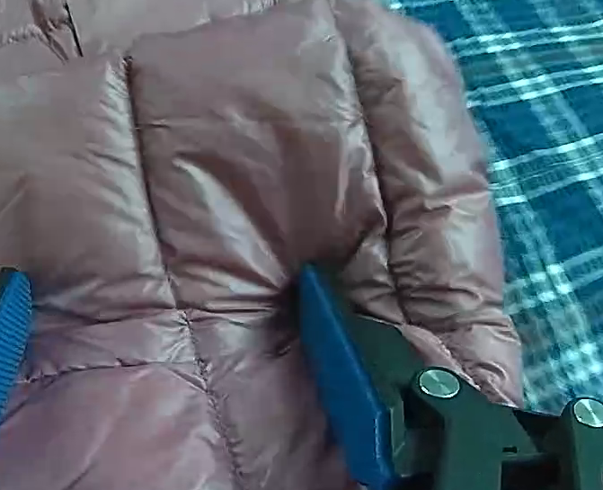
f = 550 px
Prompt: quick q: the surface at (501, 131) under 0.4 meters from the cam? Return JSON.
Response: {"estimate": true}

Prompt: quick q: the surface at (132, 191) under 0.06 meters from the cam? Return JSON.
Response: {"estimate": false}

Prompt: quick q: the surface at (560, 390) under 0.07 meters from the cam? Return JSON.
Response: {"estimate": false}

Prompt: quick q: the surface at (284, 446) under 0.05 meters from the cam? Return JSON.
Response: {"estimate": false}

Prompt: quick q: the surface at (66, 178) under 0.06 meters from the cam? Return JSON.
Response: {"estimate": false}

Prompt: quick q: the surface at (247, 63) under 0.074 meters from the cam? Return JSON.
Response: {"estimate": false}

